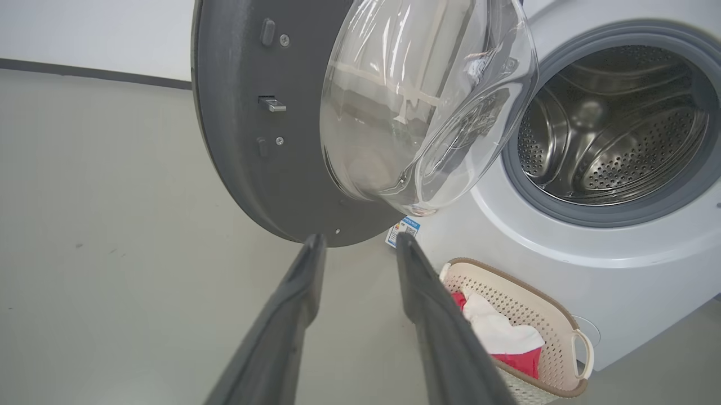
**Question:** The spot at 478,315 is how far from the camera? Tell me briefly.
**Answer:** I'd estimate 23.2 inches.

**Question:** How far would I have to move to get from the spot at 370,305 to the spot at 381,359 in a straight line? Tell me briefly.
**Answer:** Best guess: 4.7 inches.

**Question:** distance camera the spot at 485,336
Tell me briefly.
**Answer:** It's roughly 20.3 inches from the lens.

